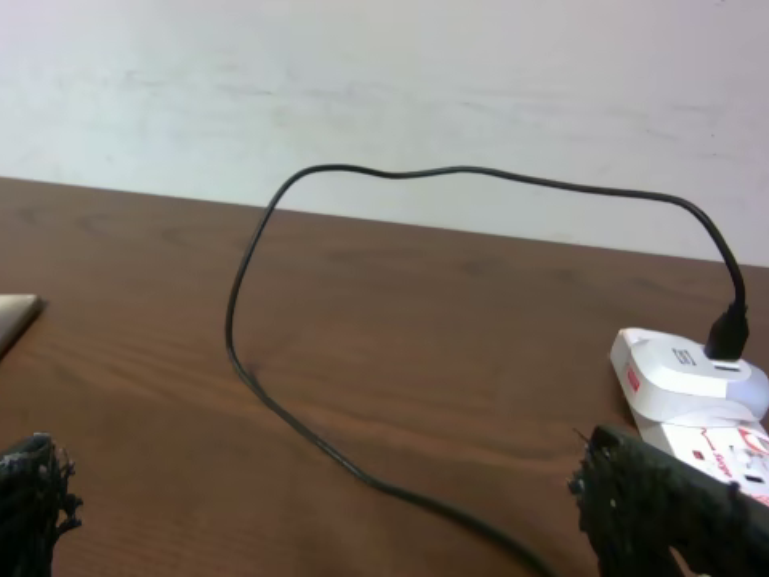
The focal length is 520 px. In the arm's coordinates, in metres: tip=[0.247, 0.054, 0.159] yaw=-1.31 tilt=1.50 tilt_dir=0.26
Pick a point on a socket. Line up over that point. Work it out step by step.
Socket: pixel (692, 377)
Where the gripper would land: below the picture
Error right in the picture: about 0.215 m
Error up in the picture: about 0.167 m
Picture right, in the arm's axes = (cos(yaw), sin(yaw)) = (cos(-1.31), sin(-1.31)) = (0.258, -0.966)
Picture up, in the arm's axes = (-sin(yaw), cos(yaw)) = (0.966, 0.258)
Move = error right * picture right + error up * picture up = 0.215 * (0.258, -0.966) + 0.167 * (0.966, 0.258) = (0.217, -0.165) m
Goal = tip + move = (0.247, 0.054) + (0.217, -0.165) = (0.464, -0.111) m
Distance to move = sqrt(0.217^2 + (-0.165)^2) = 0.273 m
Lined up to begin with (within 0.02 m)? 0.273 >= 0.02, so no
